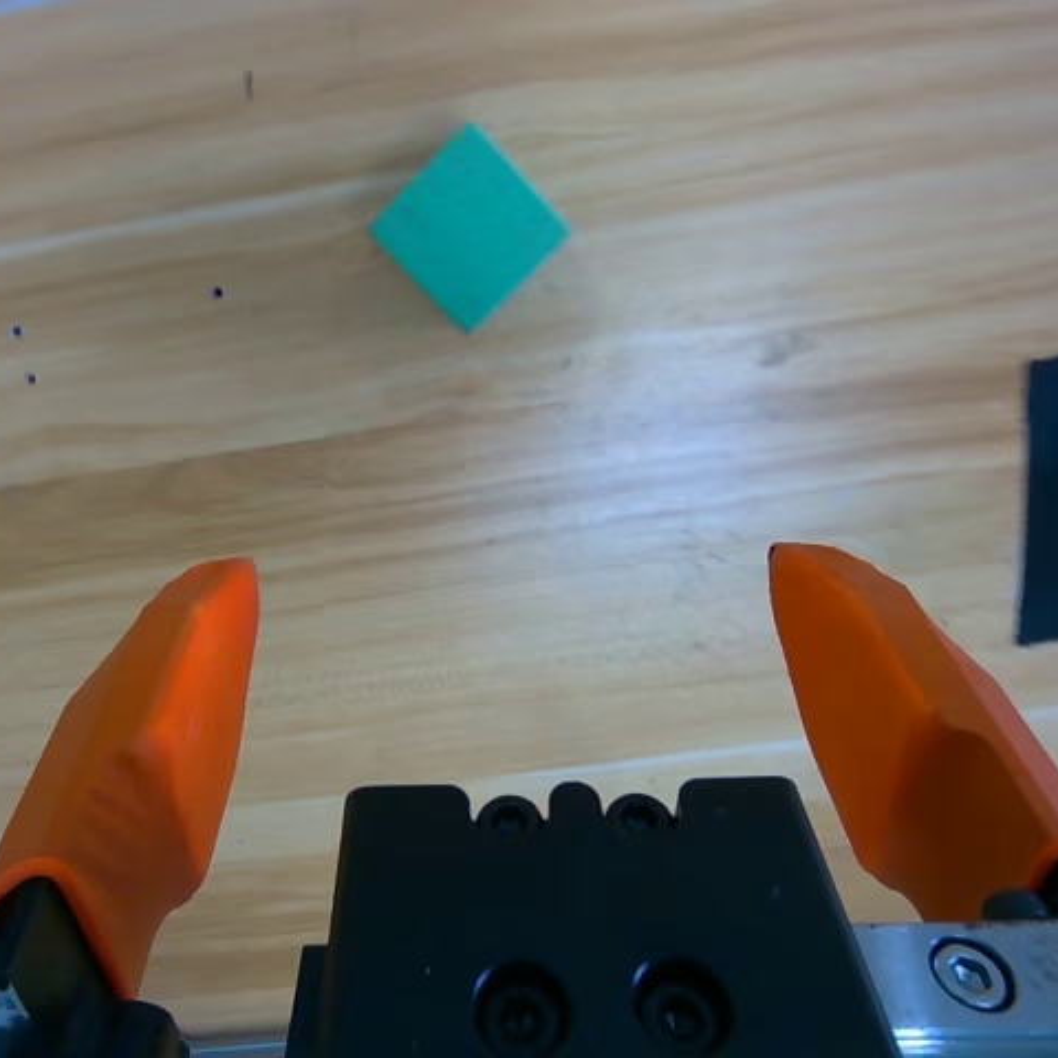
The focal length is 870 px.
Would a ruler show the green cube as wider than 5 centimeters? no
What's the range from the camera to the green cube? 23.4 centimeters
